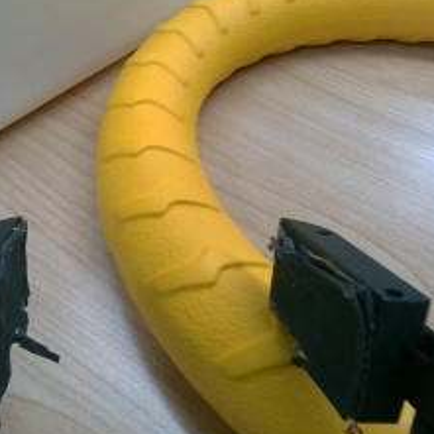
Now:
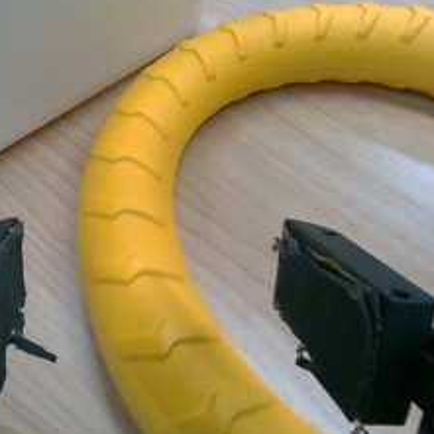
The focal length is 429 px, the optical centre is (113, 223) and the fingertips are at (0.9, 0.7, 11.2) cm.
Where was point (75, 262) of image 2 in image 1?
[96, 226]
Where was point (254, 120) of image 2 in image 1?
[269, 82]
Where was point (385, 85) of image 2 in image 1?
[401, 40]
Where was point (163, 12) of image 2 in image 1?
out of view
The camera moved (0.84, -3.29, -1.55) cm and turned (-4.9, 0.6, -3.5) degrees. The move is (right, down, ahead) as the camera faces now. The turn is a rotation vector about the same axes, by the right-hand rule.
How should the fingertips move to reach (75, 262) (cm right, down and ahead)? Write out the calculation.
In image 1: (96, 226)
Lens distortion: small
With the camera's turn undone = (96, 226) rotated by (4.9, -0.6, 3.5) degrees = (92, 188)
Shift in y = 188 - 262 = -74 px
Pixels from centre = 188 - 223 = -35 px
Depth = (focal length * move down - pixels from centre * move ahead) / shift = (429 * (-3.29) - (-35) * (-1.55)) / (-74) = (-1411.41 - 54.25) / (-74) = -1465.66 / (-74) = 19.8 cm
Right of the camera = (x - centre x) * depth / focal length = (75 - 113) * 19.8 / 429 = -1.8 cm
Down from the camera = (y - centre y) * depth / focal length = (262 - 223) * 19.8 / 429 = 1.8 cm
Offset = (right, down, depth) - fingertips = (-1.8, 1.8, 19.8) - (0.9, 0.7, 11.2) = (-2.7, 1.1, 8.6) cm
Between the fingers? no
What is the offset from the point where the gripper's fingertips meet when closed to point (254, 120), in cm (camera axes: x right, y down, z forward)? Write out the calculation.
In image 1: (269, 82)
Lens distortion: small
With the camera's turn undone = (269, 82) rotated by (4.9, -0.6, 3.5) degrees = (278, 51)
Shift in y = 51 - 120 = -69 px
Pixels from centre = 51 - 223 = -172 px
Depth = (focal length * move down - pixels from centre * move ahead) / shift = (429 * (-3.29) - (-172) * (-1.55)) / (-69) = (-1411.41 - 266.6) / (-69) = -1678.01 / (-69) = 24.3 cm
Right of the camera = (x - centre x) * depth / focal length = (254 - 113) * 24.3 / 429 = 8.0 cm
Down from the camera = (y - centre y) * depth / focal length = (120 - 223) * 24.3 / 429 = -5.8 cm
Offset = (right, down, depth) - fingertips = (8.0, -5.8, 24.3) - (0.9, 0.7, 11.2) = (7.1, -6.5, 13.1) cm
Between the fingers? no
